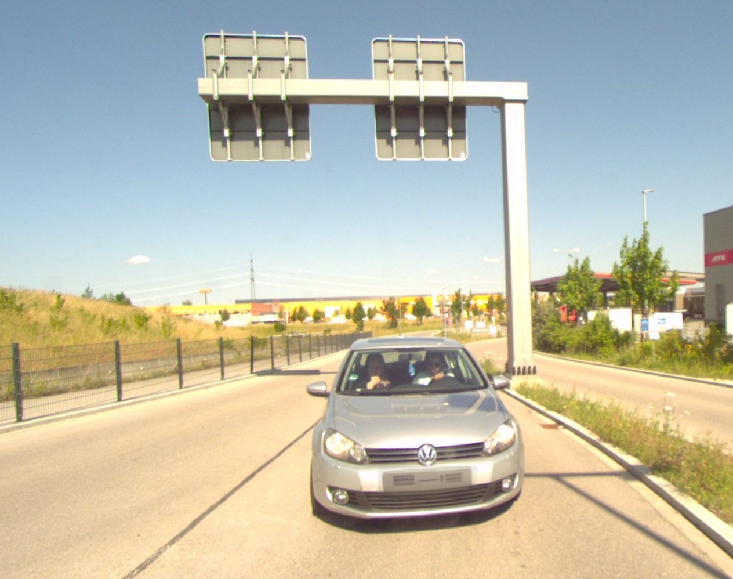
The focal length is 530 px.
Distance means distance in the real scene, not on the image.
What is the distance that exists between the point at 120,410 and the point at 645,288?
17.7 metres

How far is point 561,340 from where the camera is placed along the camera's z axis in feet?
85.7

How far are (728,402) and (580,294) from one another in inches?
684

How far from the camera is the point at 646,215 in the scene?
22.8 metres

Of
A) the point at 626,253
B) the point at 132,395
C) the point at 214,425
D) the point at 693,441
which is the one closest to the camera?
the point at 693,441

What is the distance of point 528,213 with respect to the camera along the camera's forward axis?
12496 millimetres

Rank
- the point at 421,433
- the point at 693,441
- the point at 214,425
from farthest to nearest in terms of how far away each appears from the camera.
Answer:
the point at 214,425, the point at 693,441, the point at 421,433

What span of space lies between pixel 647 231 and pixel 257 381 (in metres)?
18.0

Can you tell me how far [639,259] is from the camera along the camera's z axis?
19.4 metres

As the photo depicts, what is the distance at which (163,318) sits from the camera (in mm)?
42614

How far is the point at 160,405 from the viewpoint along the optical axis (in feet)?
43.1

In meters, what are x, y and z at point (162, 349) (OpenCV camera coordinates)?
(-11.04, 3.56, 32.85)

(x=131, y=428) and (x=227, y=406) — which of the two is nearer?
(x=131, y=428)

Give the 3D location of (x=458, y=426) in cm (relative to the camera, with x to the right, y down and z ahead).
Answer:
(78, 113, 421)

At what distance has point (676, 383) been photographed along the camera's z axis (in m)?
12.9

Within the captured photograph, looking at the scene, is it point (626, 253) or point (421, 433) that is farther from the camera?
point (626, 253)

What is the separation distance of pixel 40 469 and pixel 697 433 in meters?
9.04

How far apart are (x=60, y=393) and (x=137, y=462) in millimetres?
11614

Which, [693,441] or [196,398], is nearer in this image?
[693,441]

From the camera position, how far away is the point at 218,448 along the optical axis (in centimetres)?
810

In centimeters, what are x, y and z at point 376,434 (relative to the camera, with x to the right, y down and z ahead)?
(11, 114, 414)

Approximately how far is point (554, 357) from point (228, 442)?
19.0 metres

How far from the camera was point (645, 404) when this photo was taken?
997 centimetres
